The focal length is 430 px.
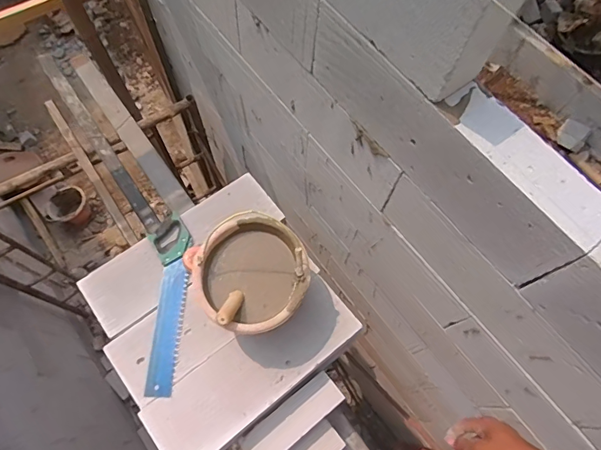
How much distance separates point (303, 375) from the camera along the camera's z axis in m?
1.192

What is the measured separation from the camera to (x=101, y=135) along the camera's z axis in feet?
6.283

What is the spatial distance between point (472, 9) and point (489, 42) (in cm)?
5.0

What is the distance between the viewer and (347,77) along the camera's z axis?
86.6 cm

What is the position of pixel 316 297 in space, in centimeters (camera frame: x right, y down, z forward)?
(4.8, 21.1, 124.9)

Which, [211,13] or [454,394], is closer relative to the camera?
[211,13]

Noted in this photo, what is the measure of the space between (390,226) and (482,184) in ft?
1.249

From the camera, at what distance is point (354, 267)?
5.086ft

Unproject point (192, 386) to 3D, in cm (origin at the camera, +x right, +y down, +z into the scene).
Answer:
(-29.2, 43.7, 116.7)

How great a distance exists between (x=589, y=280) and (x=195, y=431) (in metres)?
0.966

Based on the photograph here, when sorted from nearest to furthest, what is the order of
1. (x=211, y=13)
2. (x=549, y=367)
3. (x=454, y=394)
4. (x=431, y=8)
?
(x=431, y=8)
(x=549, y=367)
(x=211, y=13)
(x=454, y=394)

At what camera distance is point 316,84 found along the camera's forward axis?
0.984 m

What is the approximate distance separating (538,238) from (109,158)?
5.434 ft

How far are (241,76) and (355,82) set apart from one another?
24.86 inches

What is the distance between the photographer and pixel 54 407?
2.140 m

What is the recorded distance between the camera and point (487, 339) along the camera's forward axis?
1009 mm

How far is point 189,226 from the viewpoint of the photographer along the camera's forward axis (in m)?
1.354

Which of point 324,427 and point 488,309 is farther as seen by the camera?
point 324,427

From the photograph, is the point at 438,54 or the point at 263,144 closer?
the point at 438,54

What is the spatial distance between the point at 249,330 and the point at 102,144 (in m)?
1.286

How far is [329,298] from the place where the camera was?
49.75 inches

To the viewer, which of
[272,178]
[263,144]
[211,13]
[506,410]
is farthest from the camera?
[272,178]

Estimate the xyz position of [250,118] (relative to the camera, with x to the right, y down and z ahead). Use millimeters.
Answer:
(-182, -386, 1567)
